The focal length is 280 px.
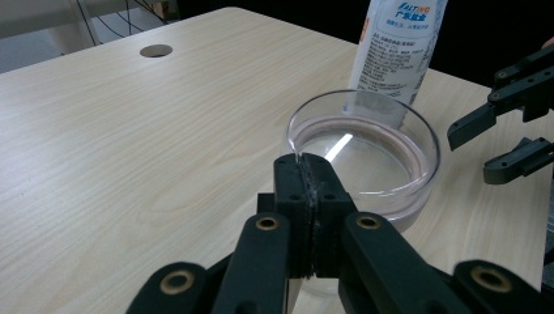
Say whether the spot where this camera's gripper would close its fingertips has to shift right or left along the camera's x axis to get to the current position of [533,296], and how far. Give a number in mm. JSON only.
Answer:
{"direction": "right", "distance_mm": 37}

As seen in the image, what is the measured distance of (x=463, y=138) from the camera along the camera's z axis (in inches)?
8.12

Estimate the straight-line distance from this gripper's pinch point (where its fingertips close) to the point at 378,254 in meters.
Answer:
0.06

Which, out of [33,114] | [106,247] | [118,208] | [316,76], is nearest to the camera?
[106,247]

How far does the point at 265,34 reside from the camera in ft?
1.64

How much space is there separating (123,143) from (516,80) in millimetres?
343

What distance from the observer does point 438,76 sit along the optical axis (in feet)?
1.36

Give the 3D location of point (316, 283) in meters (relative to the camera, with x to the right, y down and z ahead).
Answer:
(0.027, 0.086, 0.193)

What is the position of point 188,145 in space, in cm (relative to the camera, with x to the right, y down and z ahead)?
(-8.9, -1.1, 28.5)

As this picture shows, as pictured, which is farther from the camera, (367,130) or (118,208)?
(118,208)

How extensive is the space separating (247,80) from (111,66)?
0.634 ft

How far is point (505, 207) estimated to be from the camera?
0.818ft

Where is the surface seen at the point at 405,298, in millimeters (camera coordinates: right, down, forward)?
(22, 24, 49)

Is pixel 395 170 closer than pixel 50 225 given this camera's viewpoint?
Yes

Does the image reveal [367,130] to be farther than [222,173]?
No

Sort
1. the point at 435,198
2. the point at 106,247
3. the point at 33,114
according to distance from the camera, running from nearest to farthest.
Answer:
the point at 106,247, the point at 435,198, the point at 33,114

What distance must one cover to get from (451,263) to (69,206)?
30.0cm

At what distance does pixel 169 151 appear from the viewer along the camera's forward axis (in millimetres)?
278

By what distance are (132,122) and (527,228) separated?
38.5 centimetres

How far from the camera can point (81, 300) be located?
0.18 meters

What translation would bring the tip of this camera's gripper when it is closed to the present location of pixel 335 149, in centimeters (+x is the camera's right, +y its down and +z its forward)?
(2.4, -1.2, 5.3)

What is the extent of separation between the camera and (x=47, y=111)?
1.030 ft

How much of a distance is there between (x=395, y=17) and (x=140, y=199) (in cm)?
24.1

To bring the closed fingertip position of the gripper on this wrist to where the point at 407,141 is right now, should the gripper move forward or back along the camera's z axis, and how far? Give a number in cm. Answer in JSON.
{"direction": "forward", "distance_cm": 4.2}

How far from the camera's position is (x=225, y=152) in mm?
280

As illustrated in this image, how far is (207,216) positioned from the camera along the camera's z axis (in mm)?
227

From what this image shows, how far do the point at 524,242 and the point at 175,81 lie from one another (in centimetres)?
39.9
